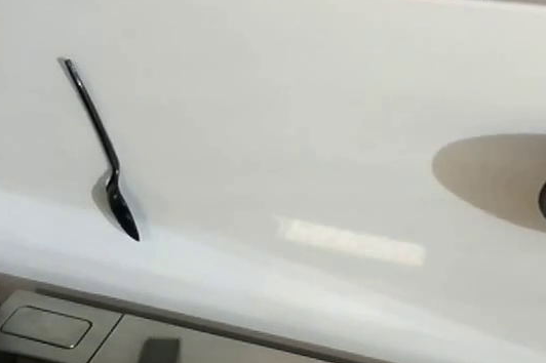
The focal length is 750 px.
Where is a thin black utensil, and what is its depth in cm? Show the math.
Pixel: (117, 204)
Opposite edges: (71, 60), (133, 238)
Size in the image = sqrt((133 - 71)^2 + (238 - 60)^2) = 188 px
Real size ≈ 13.1 cm
Depth = focal length * real size / size in the image = 750 * 13.1 / 188 = 52.3 cm
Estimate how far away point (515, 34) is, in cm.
38.5
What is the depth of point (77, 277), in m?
0.62
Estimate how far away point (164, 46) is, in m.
0.47
